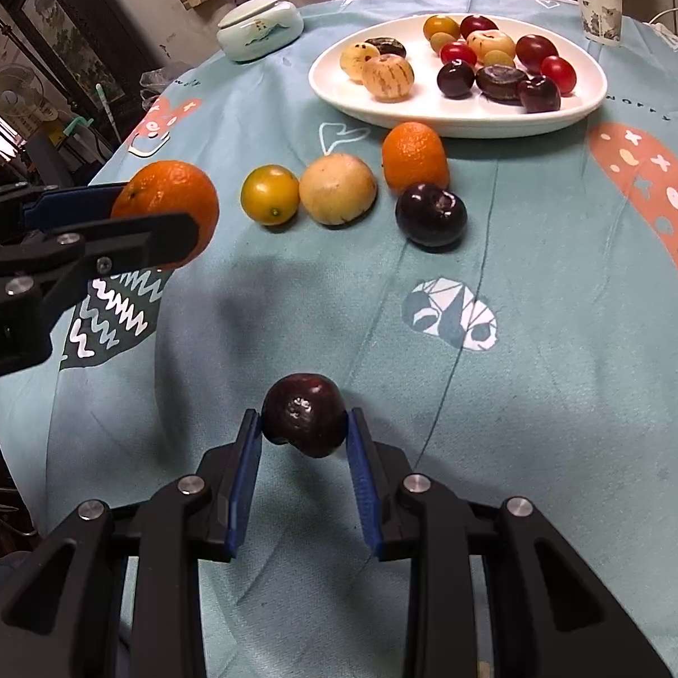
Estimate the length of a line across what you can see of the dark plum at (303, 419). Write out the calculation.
Physical size ≈ 2.7 cm
Edge pixels: (294, 446), (321, 375)
Size in pixels = √((321 − 294)² + (446 − 375)²) = 76 px
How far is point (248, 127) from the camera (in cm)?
28.7
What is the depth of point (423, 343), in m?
0.149
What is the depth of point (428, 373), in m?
0.142
